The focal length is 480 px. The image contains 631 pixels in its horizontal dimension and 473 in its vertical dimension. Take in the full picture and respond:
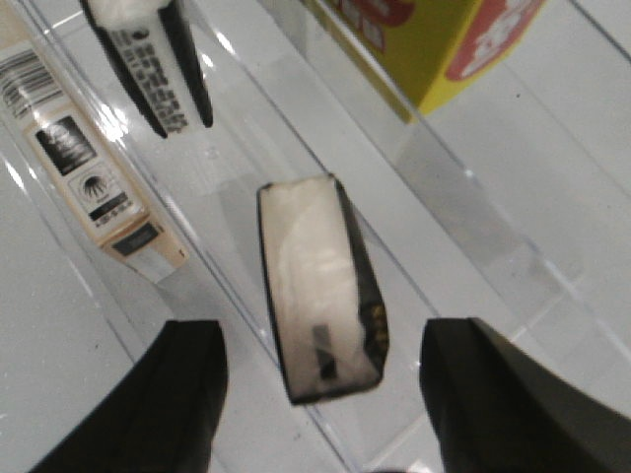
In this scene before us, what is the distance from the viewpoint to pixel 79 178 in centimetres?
18.6

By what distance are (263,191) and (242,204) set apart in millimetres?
154

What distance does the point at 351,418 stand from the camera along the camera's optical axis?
25.2 cm

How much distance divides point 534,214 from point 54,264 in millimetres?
274

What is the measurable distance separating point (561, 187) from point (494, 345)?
23.8 cm

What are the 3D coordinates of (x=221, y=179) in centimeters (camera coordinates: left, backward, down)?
(5.2, -27.9, -2.6)

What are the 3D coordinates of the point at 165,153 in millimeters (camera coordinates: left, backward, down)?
(85, -281, -41)

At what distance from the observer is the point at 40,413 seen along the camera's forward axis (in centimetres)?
24.2

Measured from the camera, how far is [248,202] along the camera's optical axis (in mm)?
278

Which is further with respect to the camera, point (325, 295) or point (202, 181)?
point (202, 181)

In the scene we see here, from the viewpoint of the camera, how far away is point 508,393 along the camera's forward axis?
8.7 cm

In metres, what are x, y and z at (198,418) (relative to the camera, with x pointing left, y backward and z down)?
(0.020, -0.088, 0.035)

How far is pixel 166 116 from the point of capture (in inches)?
7.46

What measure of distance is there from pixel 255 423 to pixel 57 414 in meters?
0.098

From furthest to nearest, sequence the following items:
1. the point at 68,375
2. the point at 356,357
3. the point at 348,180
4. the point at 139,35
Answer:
the point at 348,180, the point at 68,375, the point at 139,35, the point at 356,357

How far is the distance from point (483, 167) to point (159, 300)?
0.205m

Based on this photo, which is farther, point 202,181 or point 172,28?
point 202,181

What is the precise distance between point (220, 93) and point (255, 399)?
0.178 meters

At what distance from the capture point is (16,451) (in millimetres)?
236

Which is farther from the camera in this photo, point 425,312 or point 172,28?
point 425,312

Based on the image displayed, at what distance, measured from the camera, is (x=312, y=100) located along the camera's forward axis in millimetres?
302

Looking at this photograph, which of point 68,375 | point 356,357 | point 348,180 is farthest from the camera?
point 348,180

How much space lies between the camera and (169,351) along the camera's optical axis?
0.100 meters
